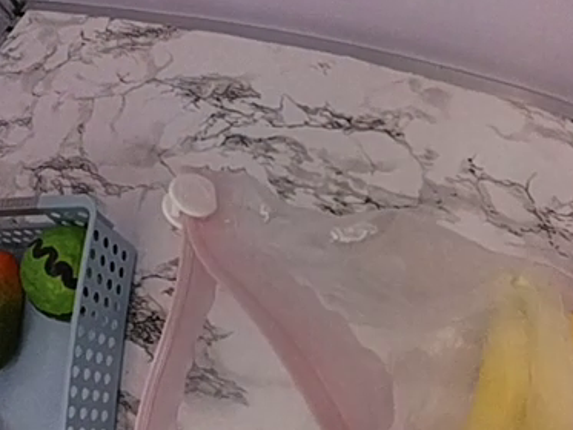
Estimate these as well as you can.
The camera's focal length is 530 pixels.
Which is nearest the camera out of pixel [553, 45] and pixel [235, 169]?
pixel [553, 45]
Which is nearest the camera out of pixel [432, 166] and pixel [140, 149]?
pixel [432, 166]
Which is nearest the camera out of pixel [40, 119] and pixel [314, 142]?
pixel [314, 142]
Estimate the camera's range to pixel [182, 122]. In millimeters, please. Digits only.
508
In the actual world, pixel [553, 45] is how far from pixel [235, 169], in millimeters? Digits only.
296
